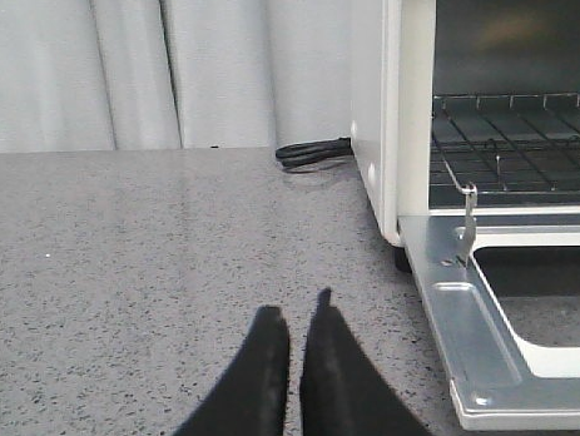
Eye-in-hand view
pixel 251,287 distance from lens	37 cm.
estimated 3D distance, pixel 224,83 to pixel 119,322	37 cm.
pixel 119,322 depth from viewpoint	34 cm.
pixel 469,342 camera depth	25 cm.
